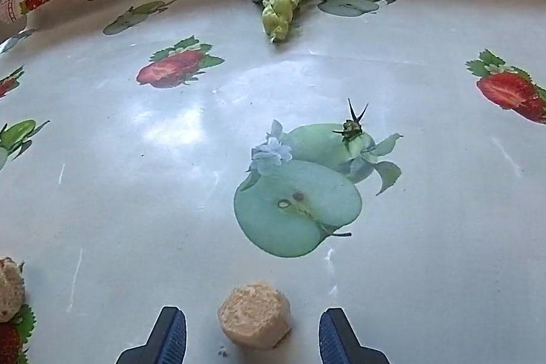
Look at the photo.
[request] Select the object that is smaller in real life: the green fruit at (288, 210) or the tan chunk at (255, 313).
[reply] The tan chunk
[request] With respect to the picture, does the green fruit at (288, 210) head down or up to reach the tan chunk?
[reply] Down
